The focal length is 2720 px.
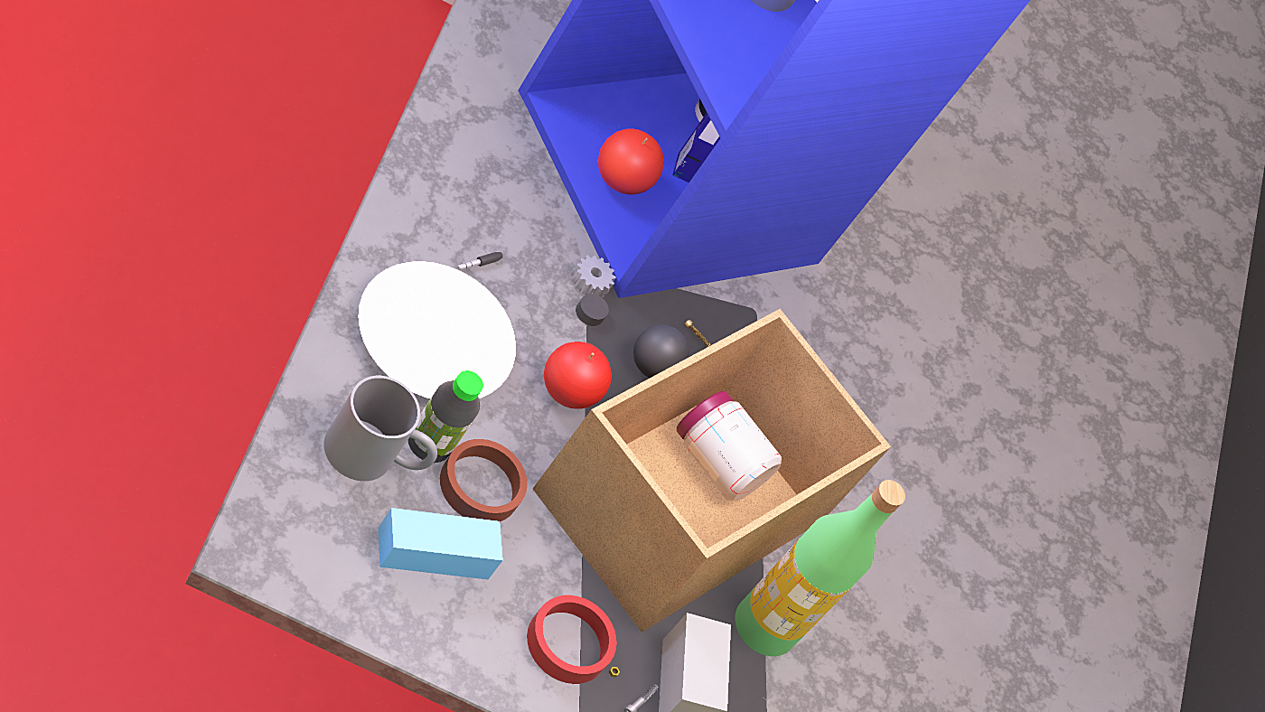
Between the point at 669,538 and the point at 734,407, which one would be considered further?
the point at 734,407

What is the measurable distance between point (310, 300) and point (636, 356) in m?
1.111

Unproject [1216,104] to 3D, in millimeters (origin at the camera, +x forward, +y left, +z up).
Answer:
(3835, -823, 354)

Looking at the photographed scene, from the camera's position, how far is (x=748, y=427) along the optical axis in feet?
10.034

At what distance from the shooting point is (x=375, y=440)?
112.01 inches

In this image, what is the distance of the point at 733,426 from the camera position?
305.1 cm

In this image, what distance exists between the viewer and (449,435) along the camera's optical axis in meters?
2.916

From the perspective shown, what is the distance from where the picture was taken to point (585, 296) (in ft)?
10.347

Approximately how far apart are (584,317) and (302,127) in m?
1.271

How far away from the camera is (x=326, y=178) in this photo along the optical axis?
4.251 meters

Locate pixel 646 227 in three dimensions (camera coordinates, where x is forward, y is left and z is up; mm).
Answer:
(3253, -17, 154)

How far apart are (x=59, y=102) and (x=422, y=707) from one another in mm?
1093

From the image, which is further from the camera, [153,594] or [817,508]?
[153,594]

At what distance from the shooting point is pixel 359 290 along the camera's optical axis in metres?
3.047

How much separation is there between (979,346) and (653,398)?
23.00 inches

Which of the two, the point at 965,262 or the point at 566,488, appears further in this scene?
the point at 965,262

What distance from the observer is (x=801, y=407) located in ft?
10.089
